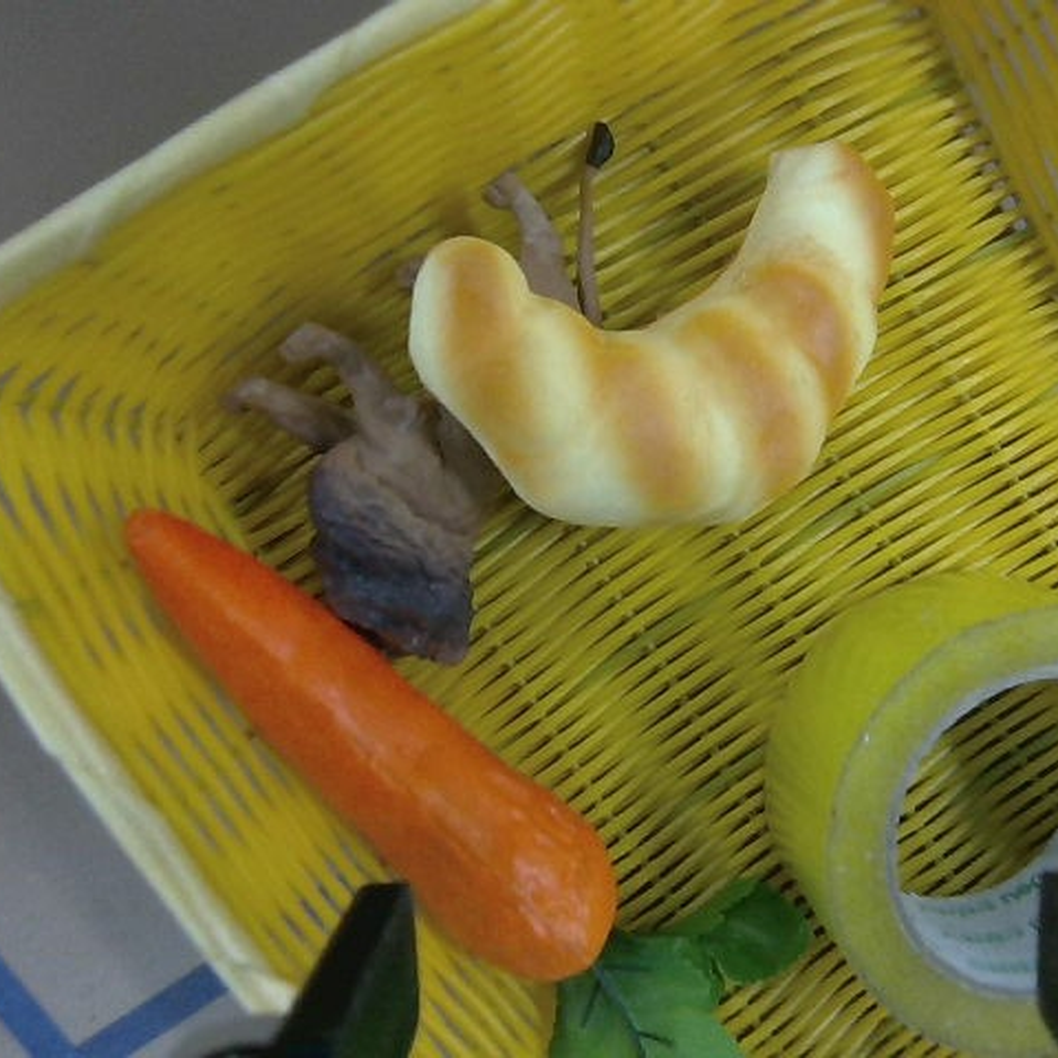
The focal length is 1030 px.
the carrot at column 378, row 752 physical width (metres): 0.03
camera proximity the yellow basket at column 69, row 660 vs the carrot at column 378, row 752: yellow basket
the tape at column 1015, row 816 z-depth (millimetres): 307
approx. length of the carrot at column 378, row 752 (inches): 5
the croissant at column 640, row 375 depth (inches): 9
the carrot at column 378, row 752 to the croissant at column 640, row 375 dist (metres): 0.10
